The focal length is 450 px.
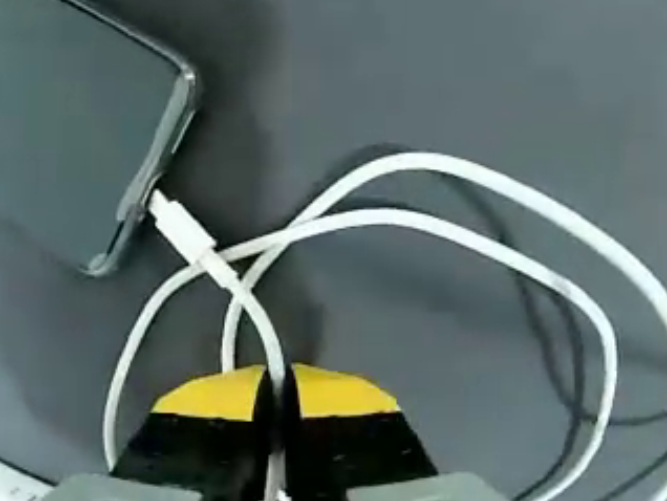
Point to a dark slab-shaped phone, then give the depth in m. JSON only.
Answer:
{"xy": [42, 122], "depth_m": 0.124}

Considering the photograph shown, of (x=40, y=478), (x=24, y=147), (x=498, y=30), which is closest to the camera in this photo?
(x=498, y=30)

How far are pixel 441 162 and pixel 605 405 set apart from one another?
112mm

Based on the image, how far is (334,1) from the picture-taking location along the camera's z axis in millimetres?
108

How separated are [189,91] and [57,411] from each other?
152 mm

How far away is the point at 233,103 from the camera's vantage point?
11.8 centimetres

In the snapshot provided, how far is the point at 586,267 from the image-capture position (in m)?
0.123

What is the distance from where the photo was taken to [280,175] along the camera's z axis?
0.404 ft

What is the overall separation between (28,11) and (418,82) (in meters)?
0.138

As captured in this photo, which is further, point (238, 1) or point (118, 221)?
point (118, 221)

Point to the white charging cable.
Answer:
[460,235]

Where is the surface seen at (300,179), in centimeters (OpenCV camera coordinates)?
(-0.9, -2.0, 12.3)

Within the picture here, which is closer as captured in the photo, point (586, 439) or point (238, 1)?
point (238, 1)

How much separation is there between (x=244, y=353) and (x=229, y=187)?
5.3cm

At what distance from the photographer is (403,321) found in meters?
0.132

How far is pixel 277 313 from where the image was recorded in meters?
0.135

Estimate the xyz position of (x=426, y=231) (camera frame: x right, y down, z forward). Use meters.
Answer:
(0.026, -0.005, 0.124)

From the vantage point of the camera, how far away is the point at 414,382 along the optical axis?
13.8 centimetres

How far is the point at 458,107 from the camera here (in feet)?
0.374
